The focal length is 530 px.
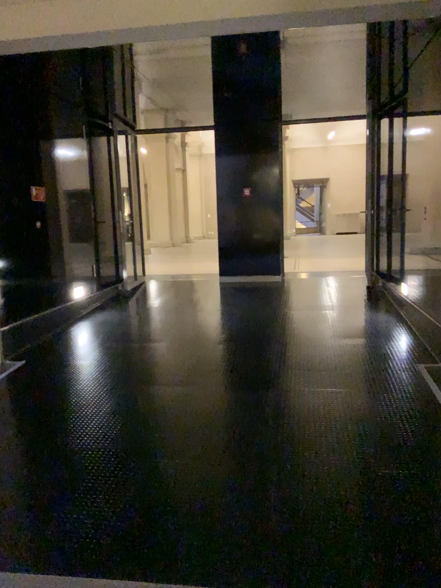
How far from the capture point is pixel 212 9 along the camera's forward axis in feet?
13.4

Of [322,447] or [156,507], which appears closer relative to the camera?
[156,507]

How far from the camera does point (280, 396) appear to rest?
393 centimetres

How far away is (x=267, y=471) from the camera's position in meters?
2.98

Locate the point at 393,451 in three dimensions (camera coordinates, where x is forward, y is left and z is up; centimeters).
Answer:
(310, -99, -91)

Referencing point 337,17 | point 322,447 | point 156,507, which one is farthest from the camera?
point 337,17

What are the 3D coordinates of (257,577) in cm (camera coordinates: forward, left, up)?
(215, -15, -113)

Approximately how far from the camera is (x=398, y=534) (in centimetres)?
240

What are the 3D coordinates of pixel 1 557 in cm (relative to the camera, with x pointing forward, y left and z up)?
(236, 96, -116)

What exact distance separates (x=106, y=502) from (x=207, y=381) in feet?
5.23

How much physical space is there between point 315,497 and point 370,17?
342 centimetres

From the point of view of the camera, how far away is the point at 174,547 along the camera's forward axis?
2.38m

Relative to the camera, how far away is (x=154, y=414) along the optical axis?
12.3 ft

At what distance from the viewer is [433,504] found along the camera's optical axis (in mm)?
2603

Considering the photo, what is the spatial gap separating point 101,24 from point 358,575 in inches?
164

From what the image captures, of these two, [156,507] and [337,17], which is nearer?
[156,507]

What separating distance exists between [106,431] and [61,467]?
0.47 meters

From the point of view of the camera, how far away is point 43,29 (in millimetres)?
4288

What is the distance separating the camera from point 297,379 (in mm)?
4166

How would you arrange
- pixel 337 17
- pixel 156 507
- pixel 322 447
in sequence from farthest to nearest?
1. pixel 337 17
2. pixel 322 447
3. pixel 156 507

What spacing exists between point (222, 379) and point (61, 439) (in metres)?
1.37

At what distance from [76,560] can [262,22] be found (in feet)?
12.4
